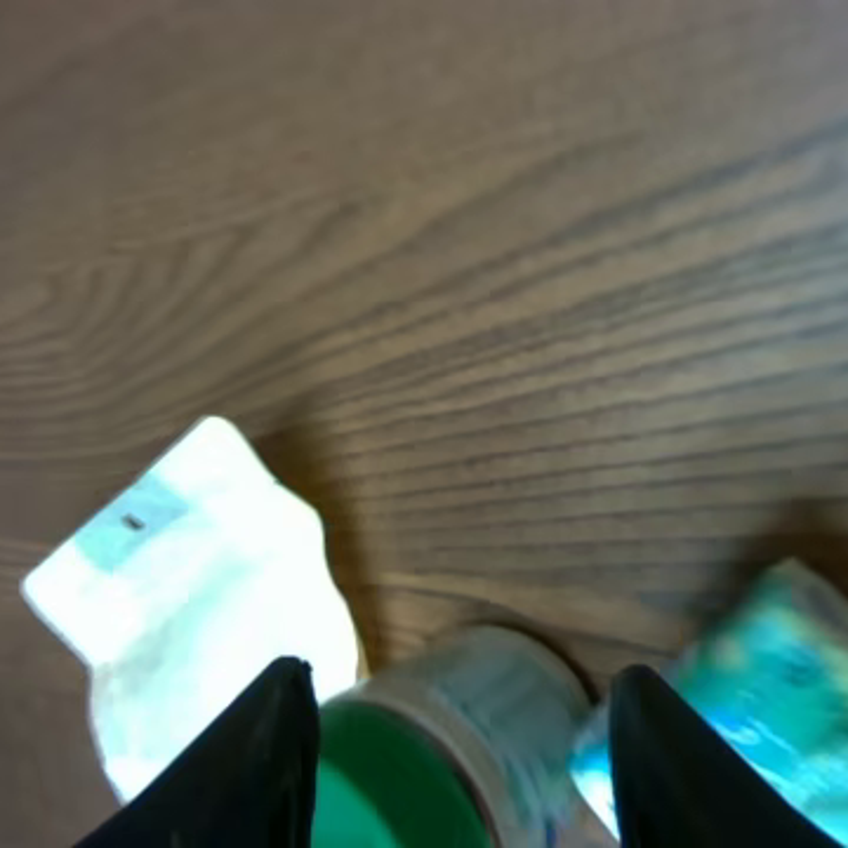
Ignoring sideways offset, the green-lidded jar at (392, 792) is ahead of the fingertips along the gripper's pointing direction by 3.4 centimeters.
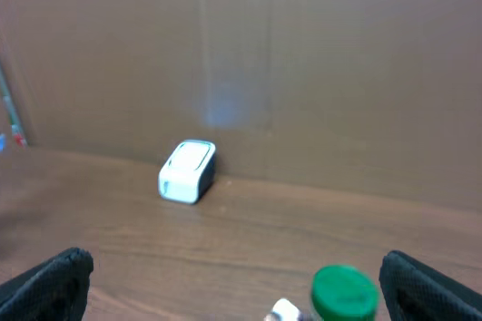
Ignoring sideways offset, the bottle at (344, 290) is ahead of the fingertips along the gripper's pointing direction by 14.6 centimeters.
